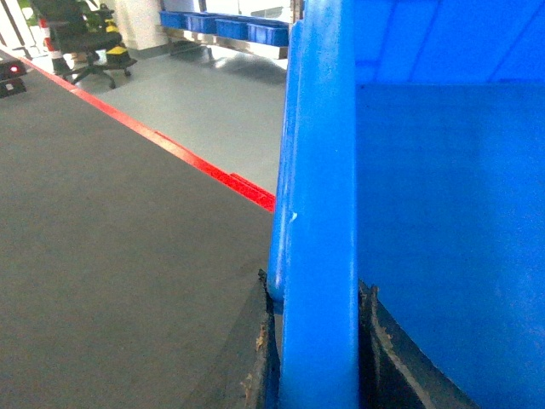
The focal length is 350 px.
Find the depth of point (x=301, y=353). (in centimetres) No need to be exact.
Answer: 7 centimetres
